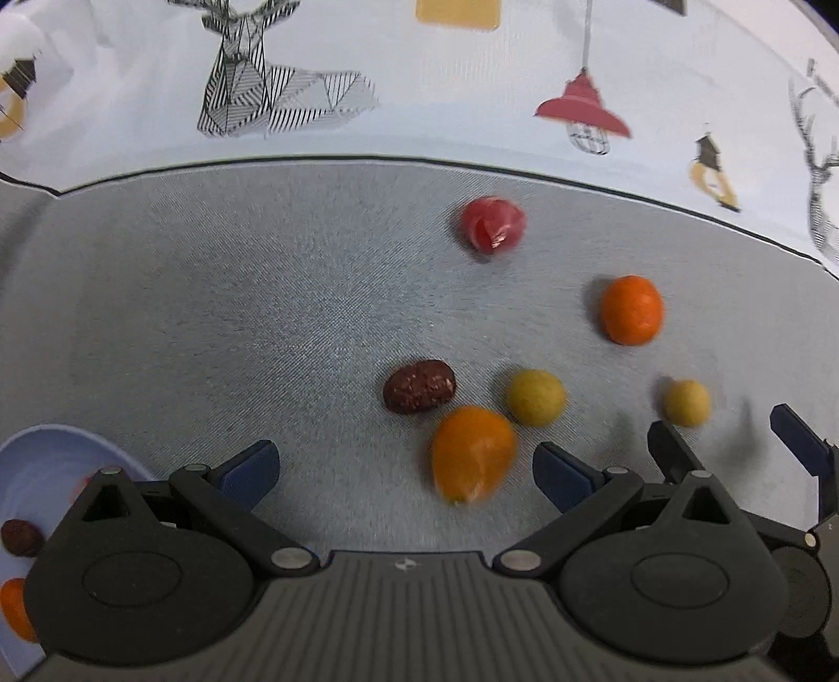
<question>Can I get the width of the dark red date at column 418, row 385 in metres?</question>
<answer>0.022 metres.</answer>
<question>Tell me if the orange fruit at column 473, row 452 is wider than 0.017 metres. (Y/N)</question>
<answer>Y.</answer>
<question>Give me a length estimate for the dark red date at column 418, row 385. Report lengths in metres.</question>
<answer>0.032 metres.</answer>
<question>Figure out whether the wrapped red fruit at column 493, row 223 or the orange fruit at column 473, row 452 is nearer the camera.</question>
<answer>The orange fruit.</answer>
<question>Estimate the camera's range to the yellow fruit at column 535, row 396. Report lengths in metres.</question>
<answer>0.163 metres.</answer>
